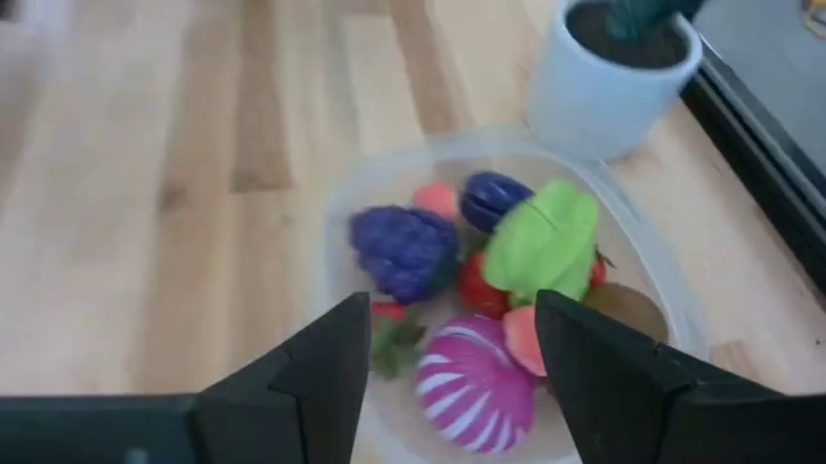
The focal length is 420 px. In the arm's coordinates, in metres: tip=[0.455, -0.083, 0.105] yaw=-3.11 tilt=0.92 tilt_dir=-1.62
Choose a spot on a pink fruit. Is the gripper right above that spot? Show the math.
Pink fruit: at (474, 388)
Spot straight below the gripper: (422, 376)
Gap right in the picture ≈ 0.020 m
Gap up in the picture ≈ -0.006 m
Picture right, in the arm's axes = (cos(yaw), sin(yaw)) = (cos(-3.11), sin(-3.11)) = (-1.000, -0.032)
Picture up, in the arm's axes = (-sin(yaw), cos(yaw)) = (0.032, -1.000)
Move = gap right × picture right + gap up × picture up = 0.020 × (-1.000, -0.032) + (-0.006) × (0.032, -1.000) = (-0.020, 0.005) m
Goal = tip + move = (0.455, -0.083) + (-0.020, 0.005) = (0.435, -0.078) m
Distance to move = √((-0.020)² + 0.005²) = 0.021 m
Lined up (within 0.02 m)? 0.021 ≥ 0.02, so no
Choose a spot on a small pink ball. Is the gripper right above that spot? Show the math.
Small pink ball: at (434, 197)
Spot straight below the gripper: (422, 376)
Gap right in the picture ≈ 0.008 m
Gap up in the picture ≈ 0.098 m
Picture right, in the arm's axes = (cos(yaw), sin(yaw)) = (cos(-3.11), sin(-3.11)) = (-1.000, -0.032)
Picture up, in the arm's axes = (-sin(yaw), cos(yaw)) = (0.032, -1.000)
Move = gap right × picture right + gap up × picture up = 0.008 × (-1.000, -0.032) + 0.098 × (0.032, -1.000) = (-0.005, -0.098) m
Goal = tip + move = (0.455, -0.083) + (-0.005, -0.098) = (0.450, -0.181) m
Distance to move = √((-0.005)² + (-0.098)²) = 0.098 m
Lined up (within 0.02 m)? 0.098 ≥ 0.02, so no
